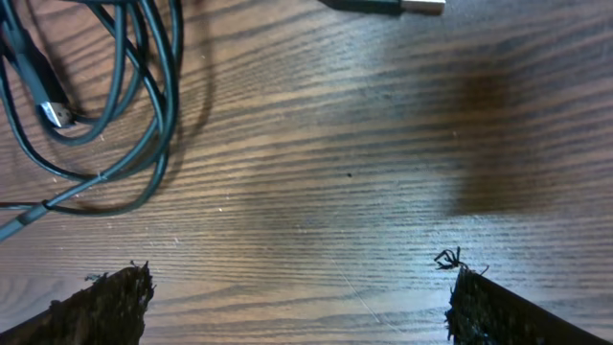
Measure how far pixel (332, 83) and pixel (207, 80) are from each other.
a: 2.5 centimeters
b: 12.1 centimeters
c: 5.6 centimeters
c
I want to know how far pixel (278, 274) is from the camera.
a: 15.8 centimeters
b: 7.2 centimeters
a
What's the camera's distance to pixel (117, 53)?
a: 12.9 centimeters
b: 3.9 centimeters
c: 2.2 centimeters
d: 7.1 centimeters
a
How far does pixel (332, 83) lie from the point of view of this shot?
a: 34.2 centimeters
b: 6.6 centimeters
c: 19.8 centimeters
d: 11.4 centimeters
d
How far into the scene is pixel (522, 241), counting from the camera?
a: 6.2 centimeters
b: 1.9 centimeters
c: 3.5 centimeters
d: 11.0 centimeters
d
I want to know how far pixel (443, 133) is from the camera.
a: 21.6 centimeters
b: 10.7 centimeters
b
